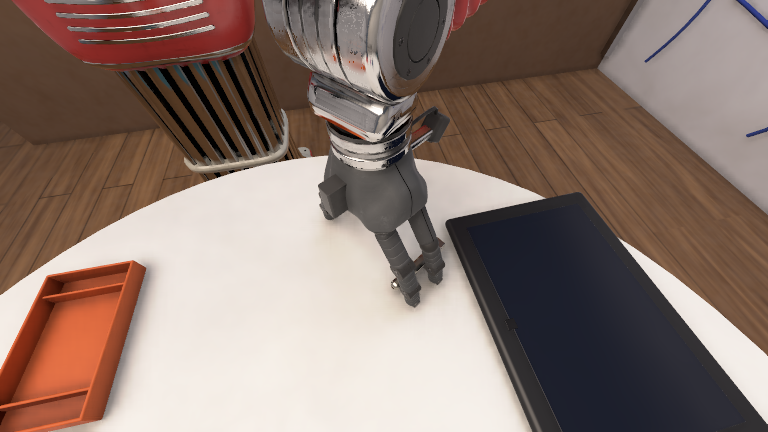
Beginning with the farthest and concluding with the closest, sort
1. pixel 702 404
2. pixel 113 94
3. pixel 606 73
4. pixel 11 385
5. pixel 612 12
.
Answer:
pixel 606 73 > pixel 612 12 > pixel 113 94 > pixel 11 385 > pixel 702 404

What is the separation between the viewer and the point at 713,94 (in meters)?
1.325

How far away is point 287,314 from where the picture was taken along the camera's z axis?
0.304 metres

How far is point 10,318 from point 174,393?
0.220 meters

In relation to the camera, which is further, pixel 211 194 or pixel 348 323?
pixel 211 194

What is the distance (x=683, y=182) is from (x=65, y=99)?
300.4 centimetres

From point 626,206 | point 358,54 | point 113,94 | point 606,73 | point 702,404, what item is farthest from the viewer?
point 606,73

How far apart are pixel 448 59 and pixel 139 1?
153.2 centimetres

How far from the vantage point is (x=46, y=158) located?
1509 mm

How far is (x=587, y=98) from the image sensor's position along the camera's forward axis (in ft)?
5.578

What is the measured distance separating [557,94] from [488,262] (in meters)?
1.868

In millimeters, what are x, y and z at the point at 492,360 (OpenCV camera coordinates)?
(105, 140, 276)

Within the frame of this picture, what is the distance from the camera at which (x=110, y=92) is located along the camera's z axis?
142.8 centimetres

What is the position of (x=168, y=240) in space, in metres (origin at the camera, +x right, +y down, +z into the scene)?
(-0.271, 0.031, 0.359)

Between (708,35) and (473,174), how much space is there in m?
1.799

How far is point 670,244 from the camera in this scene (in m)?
1.149

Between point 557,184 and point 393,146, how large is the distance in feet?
4.623

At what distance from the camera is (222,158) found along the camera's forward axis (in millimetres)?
710

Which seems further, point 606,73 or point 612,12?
point 606,73

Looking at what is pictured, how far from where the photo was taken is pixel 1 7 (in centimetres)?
110.8

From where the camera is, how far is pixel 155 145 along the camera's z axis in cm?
154.8

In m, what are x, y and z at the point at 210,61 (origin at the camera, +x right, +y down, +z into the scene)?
(-0.318, -0.283, 0.523)
